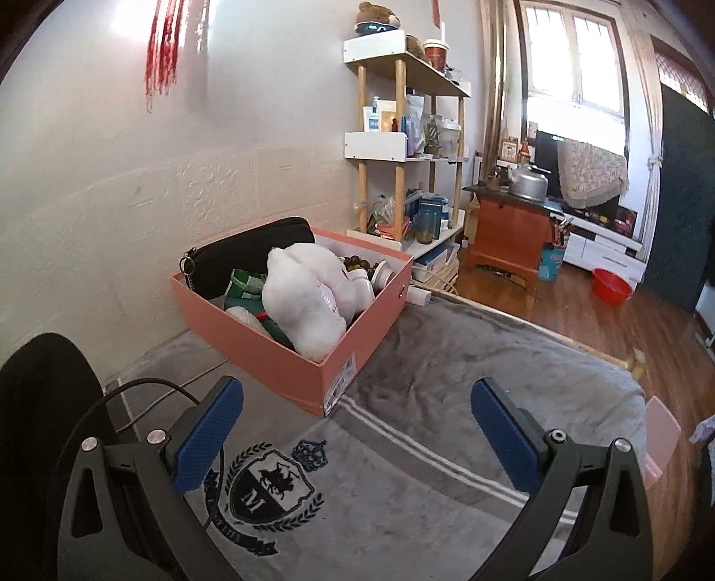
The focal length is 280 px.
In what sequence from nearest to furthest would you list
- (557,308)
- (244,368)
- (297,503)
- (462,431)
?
(297,503)
(462,431)
(244,368)
(557,308)

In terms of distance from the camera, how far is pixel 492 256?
1375mm

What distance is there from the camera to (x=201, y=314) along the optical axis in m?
0.381

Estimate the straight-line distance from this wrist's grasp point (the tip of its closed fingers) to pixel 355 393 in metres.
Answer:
0.270

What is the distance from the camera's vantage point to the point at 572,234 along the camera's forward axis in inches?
58.65

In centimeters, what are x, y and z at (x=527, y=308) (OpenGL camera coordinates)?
(88.2, -6.5, -118.1)

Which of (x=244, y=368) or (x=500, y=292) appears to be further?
(x=500, y=292)

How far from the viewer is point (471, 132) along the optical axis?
54.44 inches

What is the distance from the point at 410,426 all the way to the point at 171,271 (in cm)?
49.1

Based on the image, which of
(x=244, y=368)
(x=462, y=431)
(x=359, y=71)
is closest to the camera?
(x=462, y=431)

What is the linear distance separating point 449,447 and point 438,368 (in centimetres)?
14.0

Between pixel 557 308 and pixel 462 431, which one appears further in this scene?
pixel 557 308

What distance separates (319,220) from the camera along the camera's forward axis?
0.726 meters

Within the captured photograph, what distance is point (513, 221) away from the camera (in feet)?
3.935

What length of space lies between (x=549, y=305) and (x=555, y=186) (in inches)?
41.75

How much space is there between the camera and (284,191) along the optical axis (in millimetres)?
597

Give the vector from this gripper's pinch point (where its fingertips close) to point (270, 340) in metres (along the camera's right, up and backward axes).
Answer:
(-0.095, -0.015, -0.169)

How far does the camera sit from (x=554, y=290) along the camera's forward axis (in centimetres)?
132.5

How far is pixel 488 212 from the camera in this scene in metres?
1.264

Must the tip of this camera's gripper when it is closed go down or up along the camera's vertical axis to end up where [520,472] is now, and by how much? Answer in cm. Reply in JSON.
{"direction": "down", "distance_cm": 2.0}

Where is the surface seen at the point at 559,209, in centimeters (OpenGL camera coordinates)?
(104.7, 43.8, -104.9)

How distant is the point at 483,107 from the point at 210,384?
2177 mm

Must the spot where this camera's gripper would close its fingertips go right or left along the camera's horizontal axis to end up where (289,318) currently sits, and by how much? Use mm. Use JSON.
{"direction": "left", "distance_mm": 71}

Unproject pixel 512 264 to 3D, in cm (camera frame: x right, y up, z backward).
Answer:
(87.2, 17.0, -131.6)

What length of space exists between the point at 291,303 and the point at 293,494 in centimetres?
22.4

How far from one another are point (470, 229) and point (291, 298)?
5.103 ft
